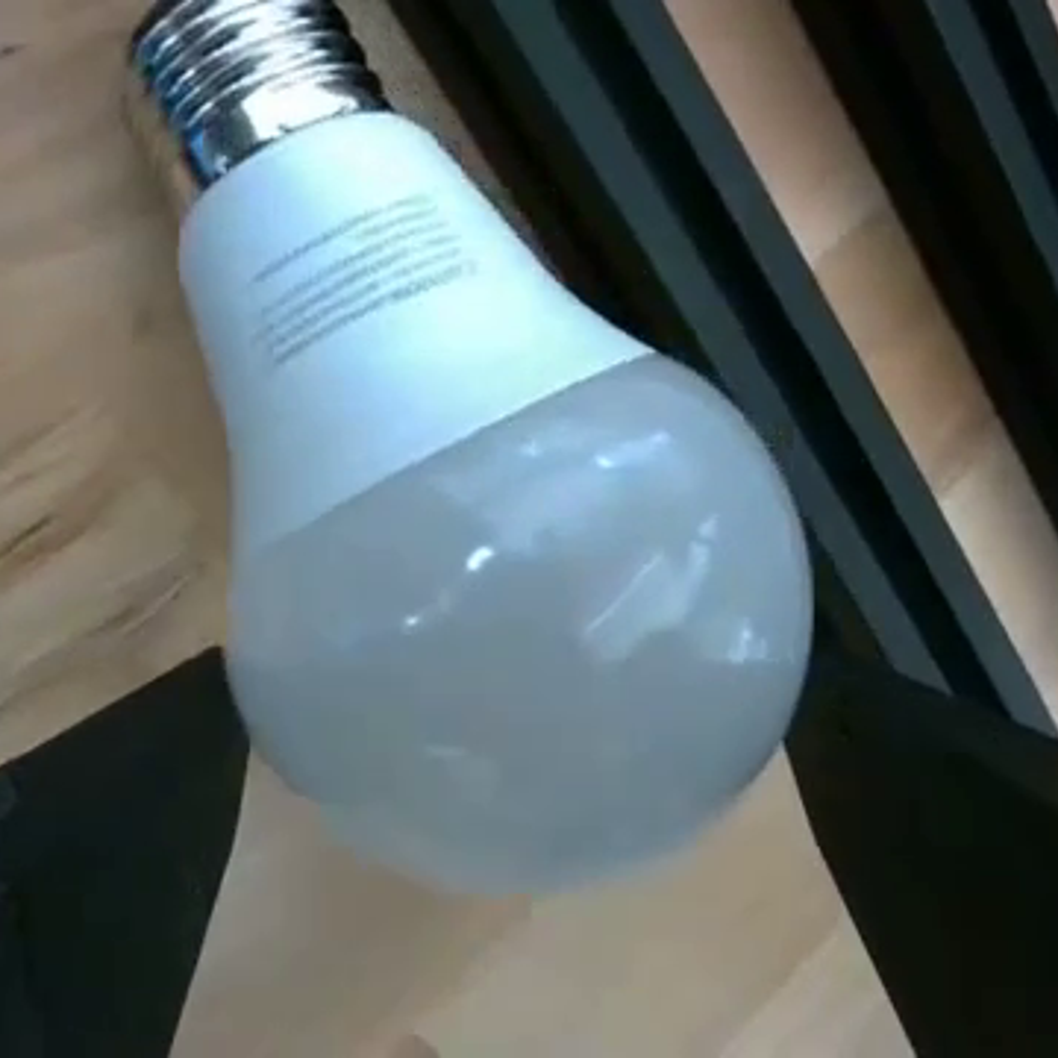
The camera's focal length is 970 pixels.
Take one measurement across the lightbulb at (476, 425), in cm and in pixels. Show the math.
Real span ≈ 4.8 cm
Edges: (230, 465), (712, 388)
Span in the image = √((712 - 230)² + (465 - 388)²) = 488 px
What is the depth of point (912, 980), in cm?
8.5
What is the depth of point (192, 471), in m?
0.124
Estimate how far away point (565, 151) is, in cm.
12.1
